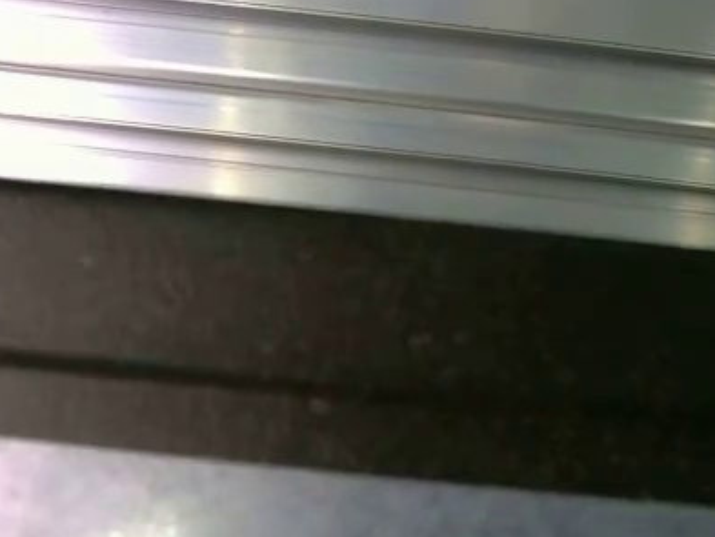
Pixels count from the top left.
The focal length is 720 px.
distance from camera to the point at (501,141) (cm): 21.1
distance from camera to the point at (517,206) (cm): 20.9
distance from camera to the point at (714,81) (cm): 20.9
